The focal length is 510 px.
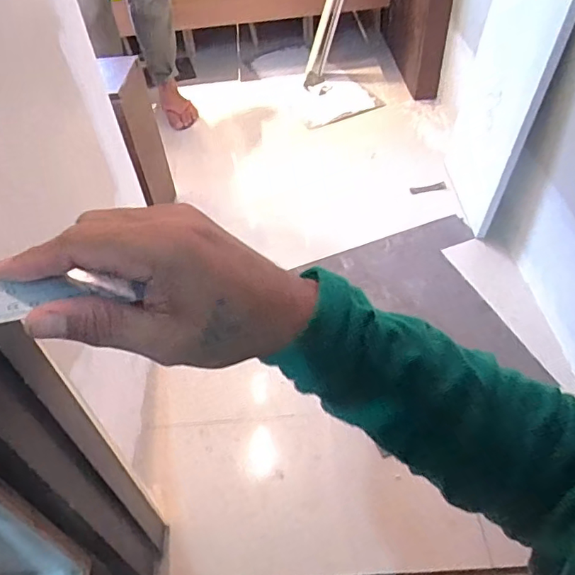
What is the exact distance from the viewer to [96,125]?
0.90m

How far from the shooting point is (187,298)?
0.808 feet

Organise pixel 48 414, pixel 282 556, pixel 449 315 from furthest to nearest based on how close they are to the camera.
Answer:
pixel 449 315 → pixel 282 556 → pixel 48 414

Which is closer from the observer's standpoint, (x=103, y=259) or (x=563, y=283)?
(x=103, y=259)

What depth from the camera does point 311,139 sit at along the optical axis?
5.215 ft

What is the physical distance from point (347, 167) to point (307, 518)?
1.02 metres

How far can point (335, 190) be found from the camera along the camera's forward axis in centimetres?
159.2

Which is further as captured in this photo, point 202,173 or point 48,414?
point 202,173

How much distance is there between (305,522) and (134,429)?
1.205 ft

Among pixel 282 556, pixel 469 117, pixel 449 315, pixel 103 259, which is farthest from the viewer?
pixel 469 117

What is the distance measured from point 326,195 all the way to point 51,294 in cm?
140.6

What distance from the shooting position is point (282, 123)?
160.4 centimetres

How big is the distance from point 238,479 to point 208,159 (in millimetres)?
1132

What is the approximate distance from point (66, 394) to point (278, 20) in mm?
1850

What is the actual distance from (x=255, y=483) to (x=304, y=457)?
9.8 centimetres

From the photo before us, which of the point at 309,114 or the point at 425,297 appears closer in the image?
the point at 425,297

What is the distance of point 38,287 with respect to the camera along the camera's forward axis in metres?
0.26

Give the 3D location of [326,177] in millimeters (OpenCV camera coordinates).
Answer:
(120, -346, 1596)

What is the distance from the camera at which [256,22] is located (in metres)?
2.00

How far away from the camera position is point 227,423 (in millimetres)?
997

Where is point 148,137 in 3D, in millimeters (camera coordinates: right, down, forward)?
(-353, -380, 1263)

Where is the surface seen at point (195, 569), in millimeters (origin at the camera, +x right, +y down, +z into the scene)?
(-149, 453, 825)

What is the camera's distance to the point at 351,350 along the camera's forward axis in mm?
280
